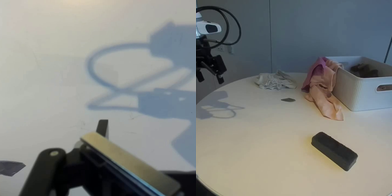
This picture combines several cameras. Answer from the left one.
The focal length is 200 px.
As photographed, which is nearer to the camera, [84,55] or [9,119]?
[84,55]

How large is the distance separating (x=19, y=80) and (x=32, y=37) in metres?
0.069

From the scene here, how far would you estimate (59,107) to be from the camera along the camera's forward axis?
1.028 feet

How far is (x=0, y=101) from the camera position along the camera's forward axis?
0.328 m

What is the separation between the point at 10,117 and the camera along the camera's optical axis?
0.340m

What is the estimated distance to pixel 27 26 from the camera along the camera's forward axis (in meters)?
0.266

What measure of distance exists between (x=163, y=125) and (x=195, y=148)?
6.9 centimetres

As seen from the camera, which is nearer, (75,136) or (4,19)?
(4,19)

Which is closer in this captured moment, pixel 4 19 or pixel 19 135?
pixel 4 19

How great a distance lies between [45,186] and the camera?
0.084m

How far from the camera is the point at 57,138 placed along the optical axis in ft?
1.124

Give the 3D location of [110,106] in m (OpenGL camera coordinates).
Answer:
(0.019, -0.012, -0.295)

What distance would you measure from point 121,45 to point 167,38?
0.058 metres

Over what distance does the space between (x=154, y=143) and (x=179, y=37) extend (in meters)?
0.166

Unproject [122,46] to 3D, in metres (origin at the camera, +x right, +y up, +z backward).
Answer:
(0.031, 0.065, -0.252)

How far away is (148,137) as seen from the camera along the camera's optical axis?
30.8 cm

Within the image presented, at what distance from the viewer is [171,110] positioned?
279mm

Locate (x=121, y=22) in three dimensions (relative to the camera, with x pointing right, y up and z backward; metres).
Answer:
(0.029, 0.092, -0.239)

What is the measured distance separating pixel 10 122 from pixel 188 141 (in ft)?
0.938

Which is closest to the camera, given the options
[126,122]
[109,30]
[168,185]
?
[168,185]

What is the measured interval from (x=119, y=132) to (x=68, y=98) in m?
0.094

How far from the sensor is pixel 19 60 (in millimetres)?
291

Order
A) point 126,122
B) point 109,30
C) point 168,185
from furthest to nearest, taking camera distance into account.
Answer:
point 126,122 > point 109,30 > point 168,185
